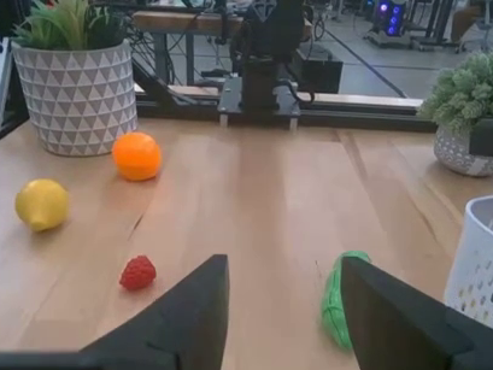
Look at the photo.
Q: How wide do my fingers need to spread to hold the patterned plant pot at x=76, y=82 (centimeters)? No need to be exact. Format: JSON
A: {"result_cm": 12}
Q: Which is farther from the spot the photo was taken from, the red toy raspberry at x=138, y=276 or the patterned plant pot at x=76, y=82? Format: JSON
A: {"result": "patterned plant pot"}
